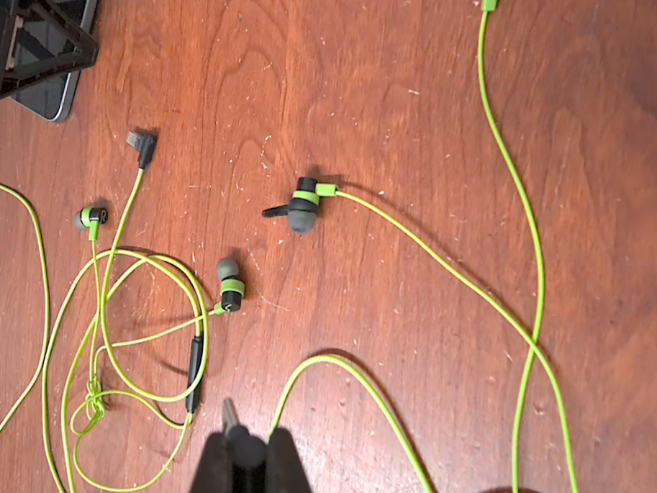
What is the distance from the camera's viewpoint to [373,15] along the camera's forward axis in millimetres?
211

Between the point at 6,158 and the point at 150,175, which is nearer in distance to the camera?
the point at 150,175

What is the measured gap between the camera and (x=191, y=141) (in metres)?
0.255

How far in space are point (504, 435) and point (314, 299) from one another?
87mm

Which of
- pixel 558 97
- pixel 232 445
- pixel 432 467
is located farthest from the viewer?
pixel 432 467

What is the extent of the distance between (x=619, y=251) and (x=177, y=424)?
216 mm

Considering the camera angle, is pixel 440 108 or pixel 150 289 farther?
pixel 150 289

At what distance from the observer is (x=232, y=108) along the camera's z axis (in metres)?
0.243

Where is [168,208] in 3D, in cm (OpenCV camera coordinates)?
(-9.2, -2.0, 26.4)

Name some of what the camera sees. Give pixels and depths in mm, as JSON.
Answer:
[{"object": "dark earphone plug", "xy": [247, 456], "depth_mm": 88}]

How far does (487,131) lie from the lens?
7.71 inches

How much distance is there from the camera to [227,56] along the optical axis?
0.797ft

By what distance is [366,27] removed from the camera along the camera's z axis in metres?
0.212

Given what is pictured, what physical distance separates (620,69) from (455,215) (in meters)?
0.071

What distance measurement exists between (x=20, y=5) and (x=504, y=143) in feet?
0.813

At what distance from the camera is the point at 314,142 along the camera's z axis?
0.225 meters

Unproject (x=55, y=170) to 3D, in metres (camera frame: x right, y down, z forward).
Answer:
(-0.186, -0.047, 0.303)

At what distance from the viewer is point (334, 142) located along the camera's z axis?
0.221 meters
